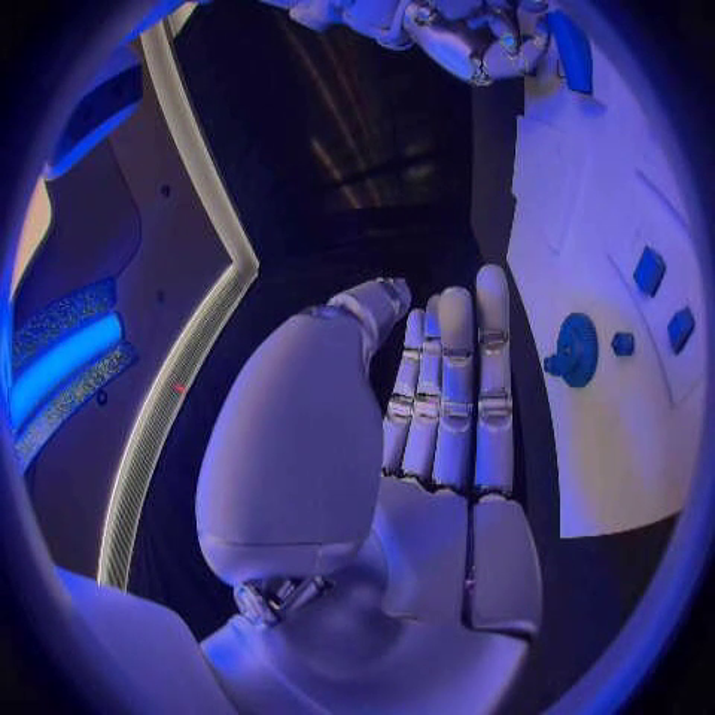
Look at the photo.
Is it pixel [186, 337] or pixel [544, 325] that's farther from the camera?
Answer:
Pixel [186, 337]
